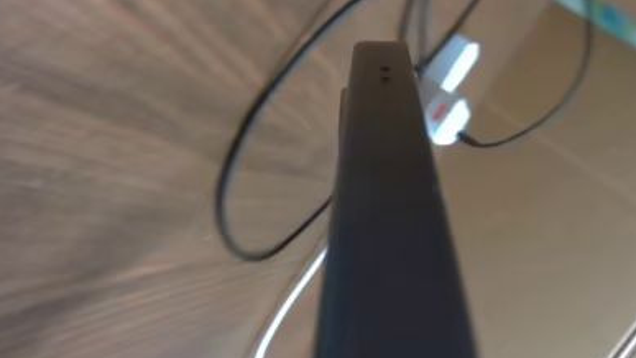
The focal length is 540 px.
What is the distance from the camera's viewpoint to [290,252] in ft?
1.750

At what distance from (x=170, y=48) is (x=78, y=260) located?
0.112m

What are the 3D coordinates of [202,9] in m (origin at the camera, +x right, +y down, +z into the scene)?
(-0.047, -0.070, 0.235)

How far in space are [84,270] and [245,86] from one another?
123 millimetres

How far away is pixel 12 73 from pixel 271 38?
0.441 feet

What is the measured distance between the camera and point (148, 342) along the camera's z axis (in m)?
0.389

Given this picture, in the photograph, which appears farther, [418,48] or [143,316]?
[418,48]

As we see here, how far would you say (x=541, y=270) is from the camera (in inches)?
34.30

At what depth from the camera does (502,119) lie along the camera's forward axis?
0.921 meters

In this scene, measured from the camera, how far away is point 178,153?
28.2 centimetres

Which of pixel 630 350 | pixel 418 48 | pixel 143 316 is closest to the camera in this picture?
pixel 143 316

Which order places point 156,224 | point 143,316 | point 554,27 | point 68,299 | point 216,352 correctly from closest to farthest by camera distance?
point 68,299 < point 156,224 < point 143,316 < point 216,352 < point 554,27

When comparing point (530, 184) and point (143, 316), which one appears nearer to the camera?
point (143, 316)

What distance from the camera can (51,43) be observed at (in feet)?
0.619

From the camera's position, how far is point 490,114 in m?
0.928

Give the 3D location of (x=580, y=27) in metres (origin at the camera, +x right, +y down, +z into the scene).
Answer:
(0.453, -0.263, 0.890)

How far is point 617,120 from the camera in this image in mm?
856

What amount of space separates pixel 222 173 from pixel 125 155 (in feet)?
0.281

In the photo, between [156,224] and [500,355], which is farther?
[500,355]

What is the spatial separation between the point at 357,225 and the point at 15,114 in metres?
0.163

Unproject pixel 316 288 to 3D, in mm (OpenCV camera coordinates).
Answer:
(-1, 146, 708)

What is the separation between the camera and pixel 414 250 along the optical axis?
0.067 m

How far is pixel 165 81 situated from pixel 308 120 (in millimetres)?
154
